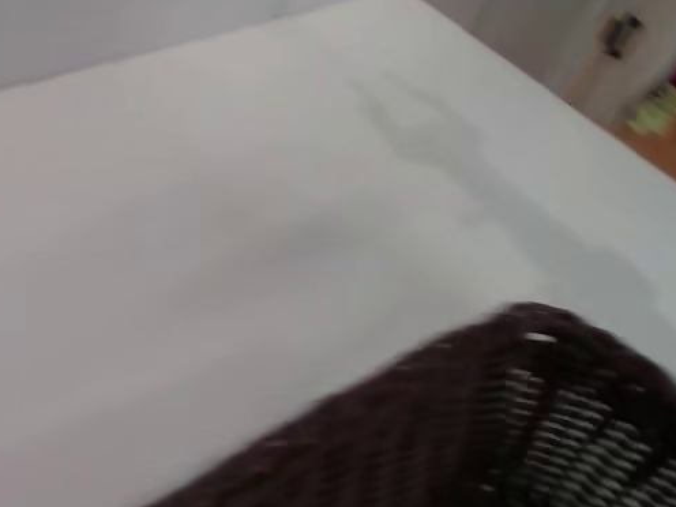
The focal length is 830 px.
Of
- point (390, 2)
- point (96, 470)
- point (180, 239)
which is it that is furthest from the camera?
point (390, 2)

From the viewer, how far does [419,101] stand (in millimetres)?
489

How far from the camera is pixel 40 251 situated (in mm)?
327

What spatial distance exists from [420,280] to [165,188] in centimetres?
12.1

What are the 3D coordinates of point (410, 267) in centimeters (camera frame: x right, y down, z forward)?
(3.4, 0.7, 38.2)

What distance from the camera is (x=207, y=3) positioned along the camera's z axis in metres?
0.449

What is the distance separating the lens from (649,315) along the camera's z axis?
40.8 cm

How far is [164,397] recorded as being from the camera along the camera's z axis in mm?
299

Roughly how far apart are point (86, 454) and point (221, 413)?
48 mm

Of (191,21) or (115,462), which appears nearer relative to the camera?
(115,462)

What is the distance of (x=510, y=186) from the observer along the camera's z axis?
454 millimetres

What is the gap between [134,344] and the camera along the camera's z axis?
1.019 ft

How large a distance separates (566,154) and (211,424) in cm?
29.5

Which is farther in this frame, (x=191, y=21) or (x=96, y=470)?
(x=191, y=21)

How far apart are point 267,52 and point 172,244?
0.170 metres

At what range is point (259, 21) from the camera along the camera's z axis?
0.491m

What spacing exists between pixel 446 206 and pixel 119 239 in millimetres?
166

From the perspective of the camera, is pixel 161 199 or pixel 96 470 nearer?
pixel 96 470

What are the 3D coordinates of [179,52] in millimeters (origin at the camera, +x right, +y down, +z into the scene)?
(-84, -107, 448)

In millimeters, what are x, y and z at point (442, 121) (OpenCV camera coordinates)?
(61, -77, 480)

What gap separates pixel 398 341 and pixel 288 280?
0.054 m

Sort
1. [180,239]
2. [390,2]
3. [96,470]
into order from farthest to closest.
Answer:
[390,2]
[180,239]
[96,470]

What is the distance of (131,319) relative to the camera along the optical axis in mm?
317
